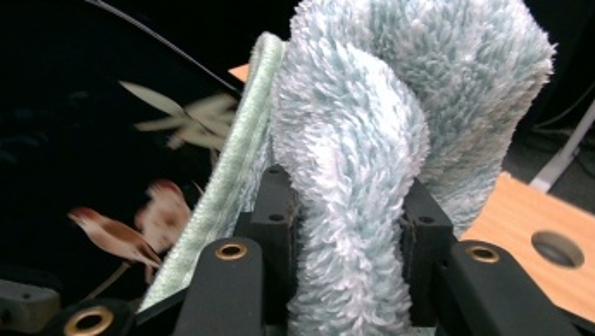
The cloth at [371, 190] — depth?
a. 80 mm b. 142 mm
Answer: a
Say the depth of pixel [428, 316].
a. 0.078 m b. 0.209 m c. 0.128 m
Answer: a
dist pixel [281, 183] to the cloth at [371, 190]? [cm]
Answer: 2.1 cm
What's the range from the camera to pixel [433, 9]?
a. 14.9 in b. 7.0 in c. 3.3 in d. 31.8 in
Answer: c
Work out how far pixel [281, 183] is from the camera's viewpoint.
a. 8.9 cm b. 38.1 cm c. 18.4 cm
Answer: a
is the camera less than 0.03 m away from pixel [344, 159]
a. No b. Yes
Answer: a
